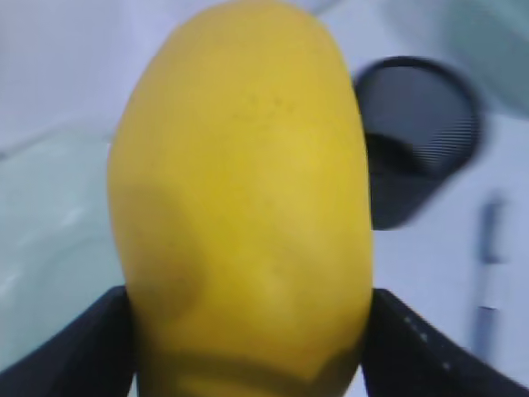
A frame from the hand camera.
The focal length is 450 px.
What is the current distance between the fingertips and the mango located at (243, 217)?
0.047 m
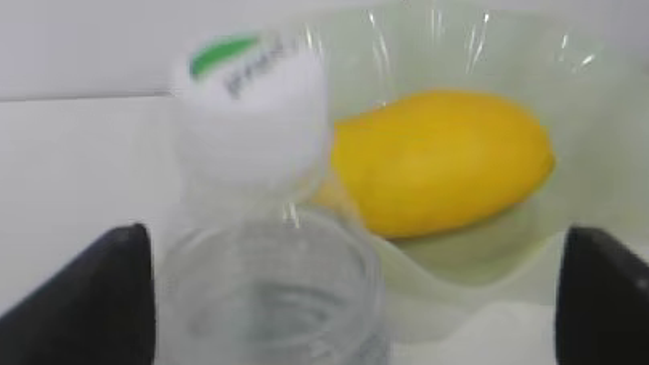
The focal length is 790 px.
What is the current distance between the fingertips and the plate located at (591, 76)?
0.301 m
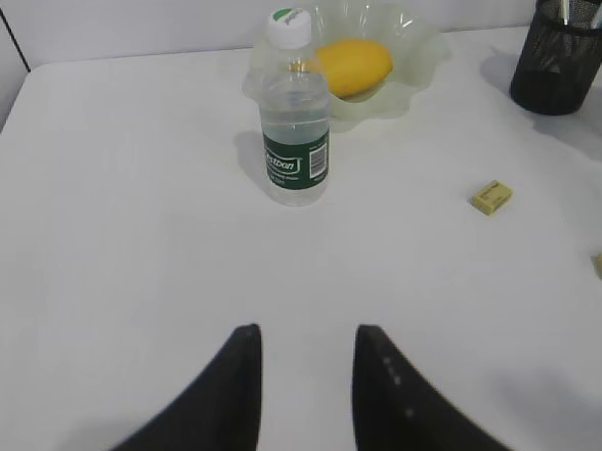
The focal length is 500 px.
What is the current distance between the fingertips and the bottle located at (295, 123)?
0.303 m
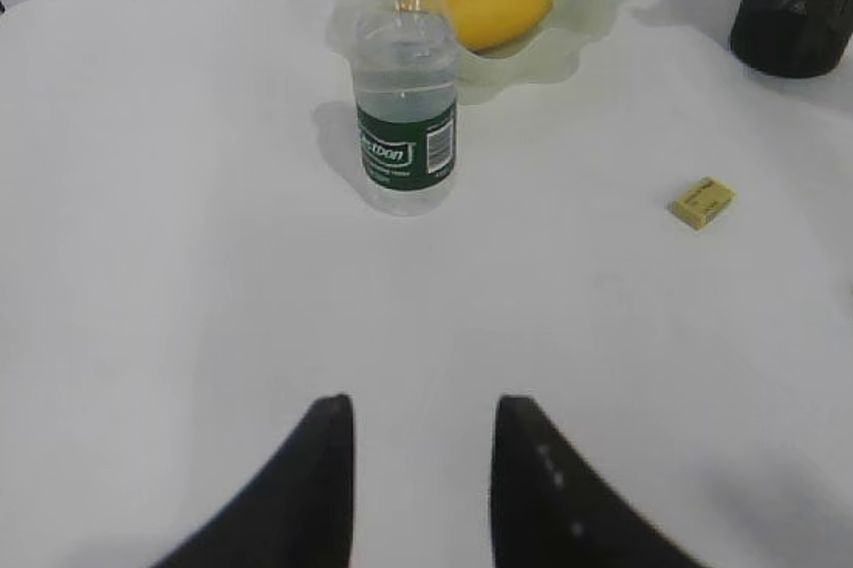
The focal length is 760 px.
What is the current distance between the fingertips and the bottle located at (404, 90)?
0.303 m
